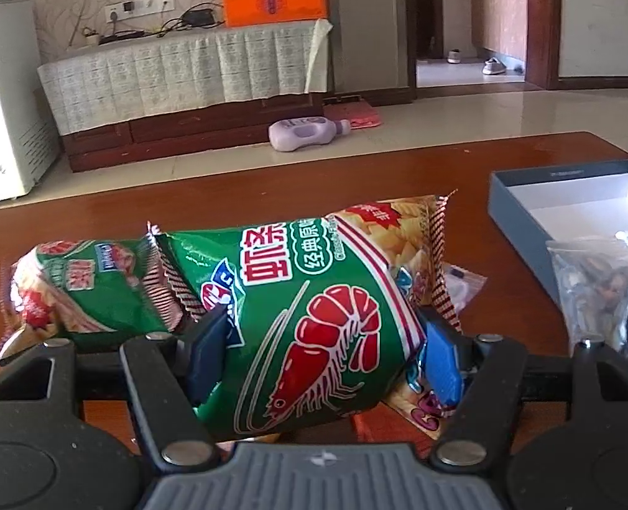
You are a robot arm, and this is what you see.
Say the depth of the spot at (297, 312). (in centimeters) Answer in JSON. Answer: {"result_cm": 13.1}
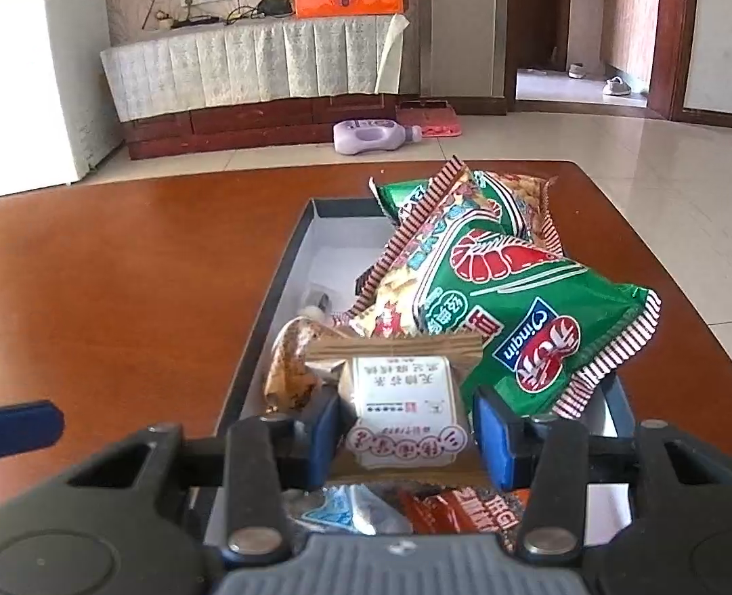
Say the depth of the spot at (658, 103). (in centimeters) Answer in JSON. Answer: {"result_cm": 228.8}
